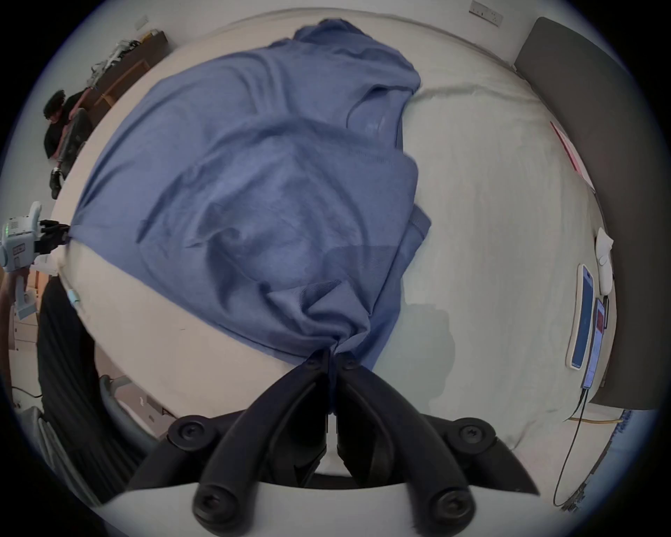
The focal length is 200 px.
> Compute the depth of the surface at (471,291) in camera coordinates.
13.8 centimeters.
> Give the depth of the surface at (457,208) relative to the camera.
The depth is 14.9 centimeters.
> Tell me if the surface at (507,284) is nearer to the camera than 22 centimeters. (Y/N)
Y
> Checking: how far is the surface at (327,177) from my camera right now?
Roughly 14.4 centimeters.
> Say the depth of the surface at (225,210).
I'd estimate 14.1 centimeters.
